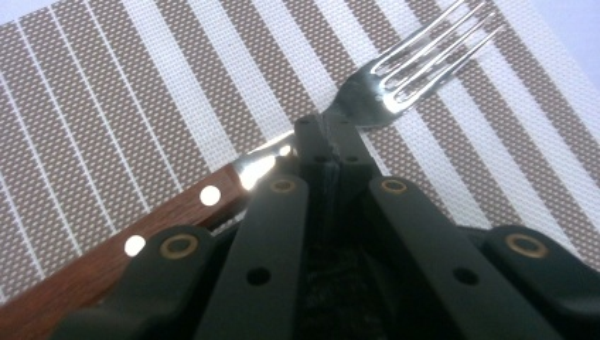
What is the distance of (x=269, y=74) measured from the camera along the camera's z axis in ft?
0.383

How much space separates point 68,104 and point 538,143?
6.97 inches

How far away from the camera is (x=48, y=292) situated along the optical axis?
0.082 m

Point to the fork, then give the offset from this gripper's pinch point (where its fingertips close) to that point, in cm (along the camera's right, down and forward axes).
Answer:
(395, 78), offset (3.2, -3.1, 1.1)

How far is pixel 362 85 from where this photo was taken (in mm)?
117

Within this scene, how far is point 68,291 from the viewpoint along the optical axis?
82mm

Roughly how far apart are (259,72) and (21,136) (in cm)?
8.6

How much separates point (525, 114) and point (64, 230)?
0.174 metres

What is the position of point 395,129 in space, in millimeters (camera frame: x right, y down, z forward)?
(36, -15, 116)

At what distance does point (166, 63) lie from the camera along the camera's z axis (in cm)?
11.5

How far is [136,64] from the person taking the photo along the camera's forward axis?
11.4 cm

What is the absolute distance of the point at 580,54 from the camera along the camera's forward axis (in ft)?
0.418

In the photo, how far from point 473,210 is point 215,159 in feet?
0.312

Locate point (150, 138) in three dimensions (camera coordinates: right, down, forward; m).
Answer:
(-0.053, -0.011, 0.109)

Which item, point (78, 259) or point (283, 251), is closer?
point (283, 251)

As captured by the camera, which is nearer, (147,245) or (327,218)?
(147,245)

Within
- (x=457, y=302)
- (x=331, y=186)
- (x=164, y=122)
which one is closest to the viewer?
(x=457, y=302)

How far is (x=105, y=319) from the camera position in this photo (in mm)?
47
